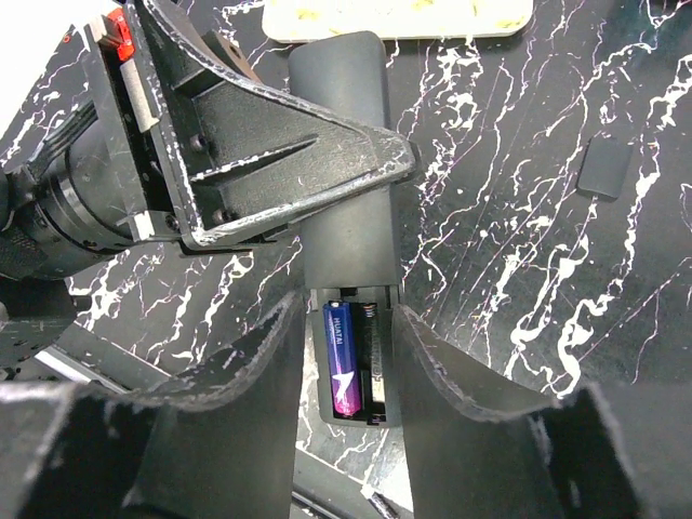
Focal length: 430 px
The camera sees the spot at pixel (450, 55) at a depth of 17.9 in.
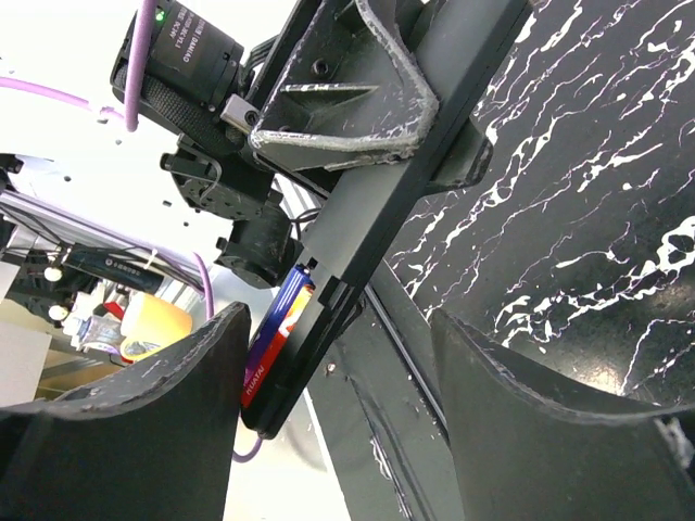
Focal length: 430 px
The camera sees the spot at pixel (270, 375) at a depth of 5.0 in.
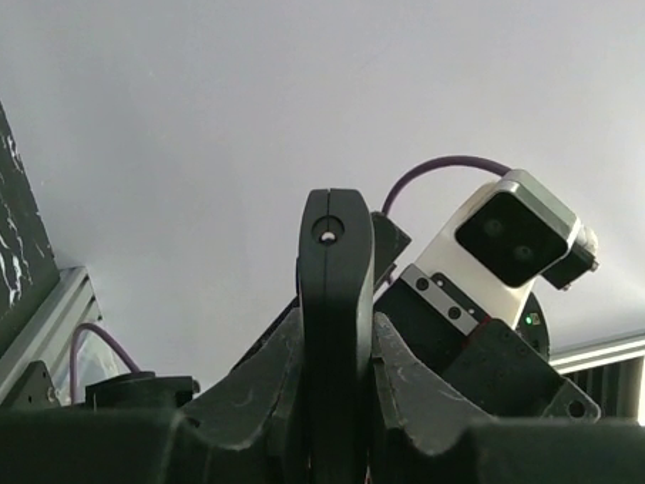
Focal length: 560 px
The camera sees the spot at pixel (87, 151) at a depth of 26.9 in.
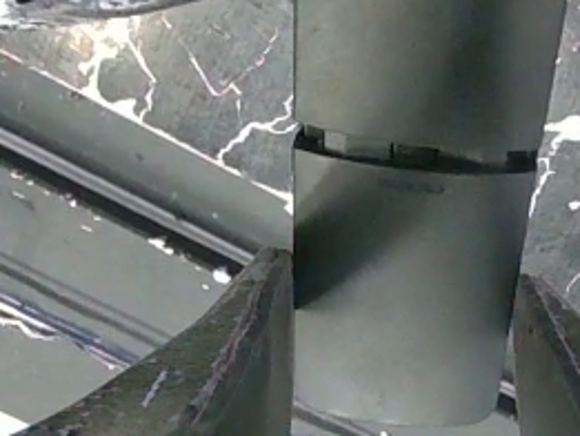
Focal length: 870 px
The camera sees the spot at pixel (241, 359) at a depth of 4.2 in.
